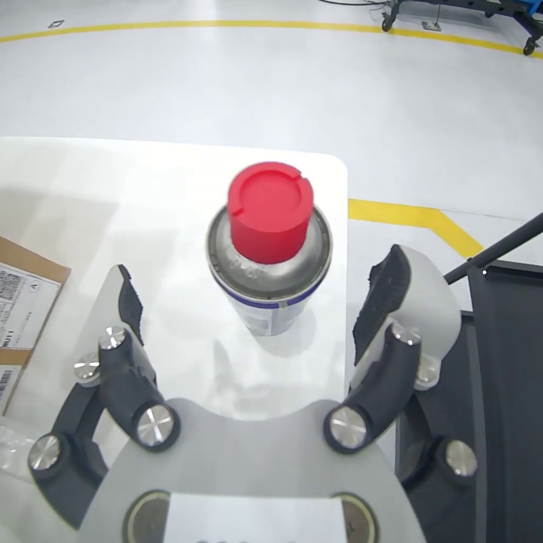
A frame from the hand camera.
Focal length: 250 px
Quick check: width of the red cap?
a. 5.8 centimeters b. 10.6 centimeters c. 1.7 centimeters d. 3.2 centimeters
d.
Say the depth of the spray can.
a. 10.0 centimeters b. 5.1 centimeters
a.
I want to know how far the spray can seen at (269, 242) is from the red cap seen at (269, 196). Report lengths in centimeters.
1.9 centimeters
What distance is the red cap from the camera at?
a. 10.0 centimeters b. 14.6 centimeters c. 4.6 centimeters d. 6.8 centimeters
a.
